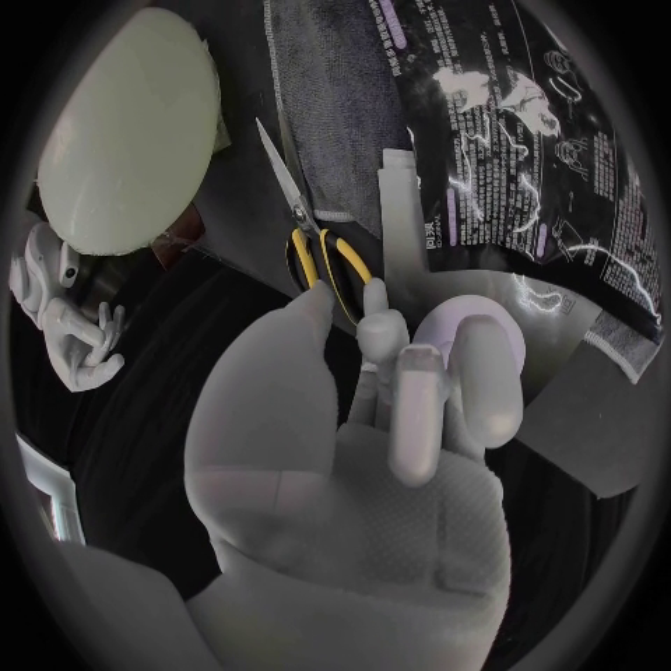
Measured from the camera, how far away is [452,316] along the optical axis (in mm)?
114

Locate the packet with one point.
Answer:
[517, 155]

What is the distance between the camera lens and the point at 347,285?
7.09 inches

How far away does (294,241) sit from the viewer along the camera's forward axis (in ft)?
0.561

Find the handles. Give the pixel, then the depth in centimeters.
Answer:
(329, 259), 16.0 centimeters

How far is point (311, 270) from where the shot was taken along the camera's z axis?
18.2cm

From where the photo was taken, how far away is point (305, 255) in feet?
0.570

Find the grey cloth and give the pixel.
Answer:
[336, 127]

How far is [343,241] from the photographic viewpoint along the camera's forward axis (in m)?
0.144

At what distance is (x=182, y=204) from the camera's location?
4.31 inches

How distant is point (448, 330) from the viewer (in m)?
0.120
